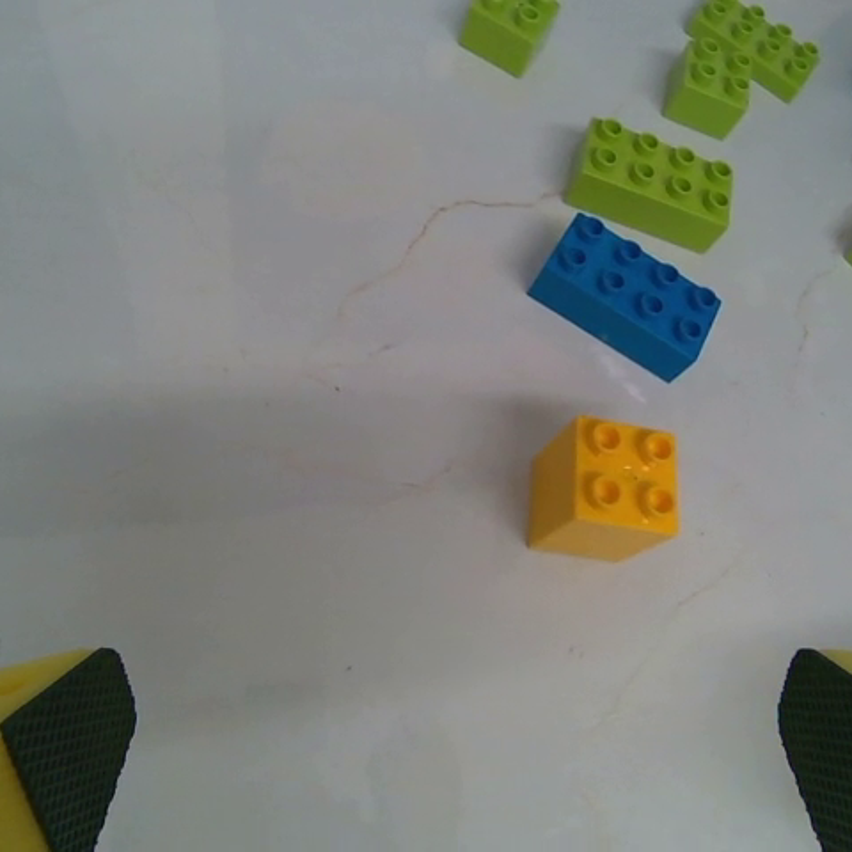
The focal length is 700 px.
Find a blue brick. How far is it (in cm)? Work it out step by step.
Location: (599, 279)
Edge pixels: (554, 252), (702, 344)
Size in the image = √((702 − 554)² + (344 − 252)²) = 174 px
Real size ≈ 6.1 cm
Distance from the camera = focal length × real size ÷ size in the image = 700 × 6.1 ÷ 174 = 24.5 cm
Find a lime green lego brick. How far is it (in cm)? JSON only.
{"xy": [504, 31], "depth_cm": 28.9}
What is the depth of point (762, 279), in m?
0.293
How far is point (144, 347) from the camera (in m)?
0.219
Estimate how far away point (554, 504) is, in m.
0.208
